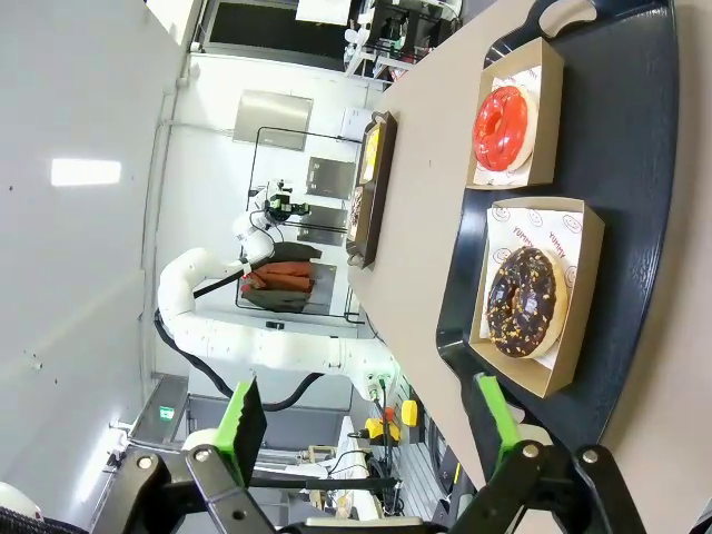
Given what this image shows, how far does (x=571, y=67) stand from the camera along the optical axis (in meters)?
0.306

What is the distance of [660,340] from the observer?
207 millimetres

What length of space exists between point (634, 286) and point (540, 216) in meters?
0.109

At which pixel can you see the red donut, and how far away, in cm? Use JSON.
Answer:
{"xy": [503, 127], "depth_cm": 35.9}

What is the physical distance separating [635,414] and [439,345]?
27.7cm

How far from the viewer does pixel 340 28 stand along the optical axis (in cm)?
421.9

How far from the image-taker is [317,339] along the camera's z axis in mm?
1117

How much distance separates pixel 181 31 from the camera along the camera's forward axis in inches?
141.43

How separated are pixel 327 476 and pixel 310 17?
334.6 cm

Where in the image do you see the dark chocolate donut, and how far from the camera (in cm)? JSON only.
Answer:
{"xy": [523, 304], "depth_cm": 30.9}

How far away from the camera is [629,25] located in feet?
0.742

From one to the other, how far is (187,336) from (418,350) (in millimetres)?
679

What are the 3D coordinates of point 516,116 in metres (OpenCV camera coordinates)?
(0.150, -0.150, 0.339)

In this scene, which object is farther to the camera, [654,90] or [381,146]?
[381,146]

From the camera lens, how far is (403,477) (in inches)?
37.59

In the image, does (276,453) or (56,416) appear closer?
(56,416)

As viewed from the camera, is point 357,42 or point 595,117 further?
point 357,42

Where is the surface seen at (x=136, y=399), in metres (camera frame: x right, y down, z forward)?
(-2.334, 1.305, 3.692)

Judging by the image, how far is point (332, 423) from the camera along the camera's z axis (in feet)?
15.230
